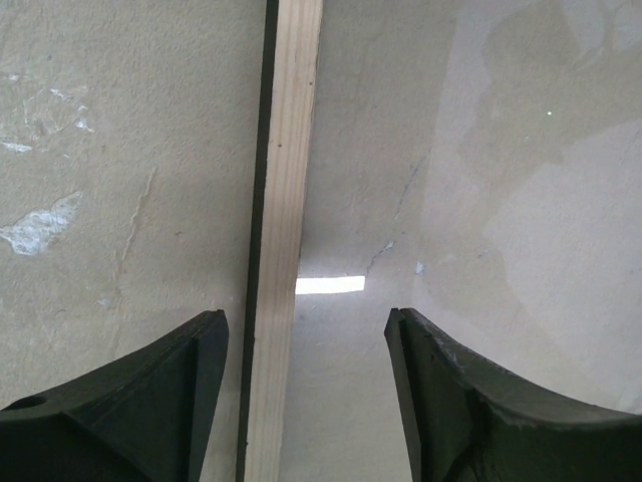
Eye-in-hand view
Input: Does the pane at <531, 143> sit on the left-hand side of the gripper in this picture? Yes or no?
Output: no
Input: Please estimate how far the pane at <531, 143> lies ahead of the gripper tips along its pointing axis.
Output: roughly 9.6 cm
